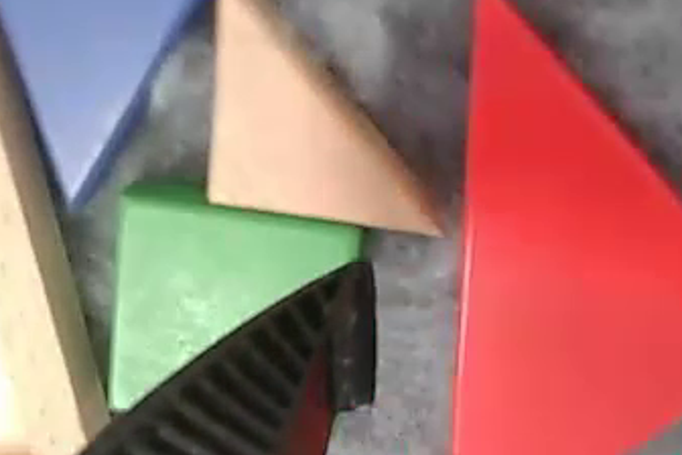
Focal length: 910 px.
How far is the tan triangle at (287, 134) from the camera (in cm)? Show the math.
Real span ≈ 2.5 cm
Edges: (210, 198), (340, 92)
Span in pixels = √((340 − 210)² + (198 − 92)²) = 168 px
Distance = focal length × real span / span in pixels = 910 × 2.5 / 168 = 13.5 cm
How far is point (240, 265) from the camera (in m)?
0.14
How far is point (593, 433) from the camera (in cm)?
14.4
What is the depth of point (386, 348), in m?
0.15
